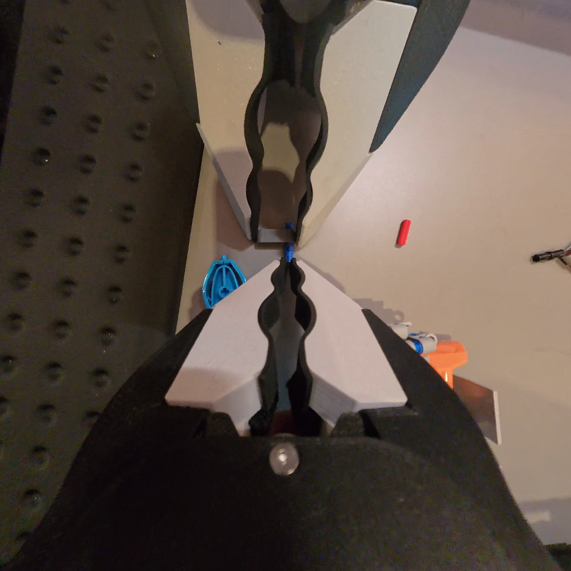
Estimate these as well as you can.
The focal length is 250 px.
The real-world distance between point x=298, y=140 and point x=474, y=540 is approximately 176 mm.
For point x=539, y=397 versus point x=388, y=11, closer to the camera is point x=388, y=11.
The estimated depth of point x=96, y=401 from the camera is 132 mm.
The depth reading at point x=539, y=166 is 160 mm.
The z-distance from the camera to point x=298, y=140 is 156 mm.
